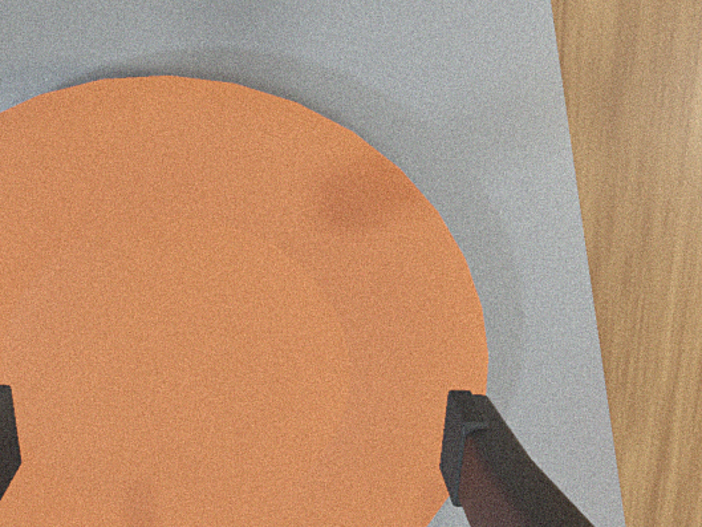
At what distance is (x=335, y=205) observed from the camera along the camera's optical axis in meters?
0.244

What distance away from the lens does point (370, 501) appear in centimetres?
29.3

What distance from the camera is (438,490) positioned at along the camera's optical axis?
0.289 m

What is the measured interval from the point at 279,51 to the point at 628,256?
0.529 ft

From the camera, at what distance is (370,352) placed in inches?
10.78

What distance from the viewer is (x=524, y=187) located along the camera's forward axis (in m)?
0.266

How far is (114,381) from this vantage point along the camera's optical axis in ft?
0.869

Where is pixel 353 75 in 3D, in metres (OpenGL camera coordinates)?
(0.001, 0.067, -0.241)

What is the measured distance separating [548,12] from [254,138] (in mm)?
112

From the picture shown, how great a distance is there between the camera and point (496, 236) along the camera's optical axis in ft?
0.891

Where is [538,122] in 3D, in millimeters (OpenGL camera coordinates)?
(68, 52, -258)

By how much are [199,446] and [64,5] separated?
0.180 metres

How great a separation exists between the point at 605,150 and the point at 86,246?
19.9 centimetres

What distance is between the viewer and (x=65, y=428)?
0.269 metres

